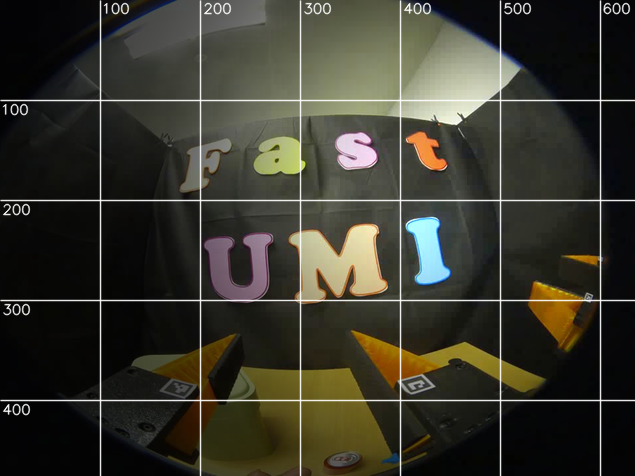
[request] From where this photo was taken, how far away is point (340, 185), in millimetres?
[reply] 868
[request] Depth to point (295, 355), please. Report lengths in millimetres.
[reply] 699
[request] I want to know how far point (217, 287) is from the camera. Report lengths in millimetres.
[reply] 771
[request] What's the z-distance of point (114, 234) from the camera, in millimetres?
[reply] 582
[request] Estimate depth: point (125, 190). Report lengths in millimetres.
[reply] 641
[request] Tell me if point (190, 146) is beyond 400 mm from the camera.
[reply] yes
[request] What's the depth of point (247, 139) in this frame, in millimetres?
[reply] 974
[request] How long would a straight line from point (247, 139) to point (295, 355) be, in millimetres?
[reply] 1205
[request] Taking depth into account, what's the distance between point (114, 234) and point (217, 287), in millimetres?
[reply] 555
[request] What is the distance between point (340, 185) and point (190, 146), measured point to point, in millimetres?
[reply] 947
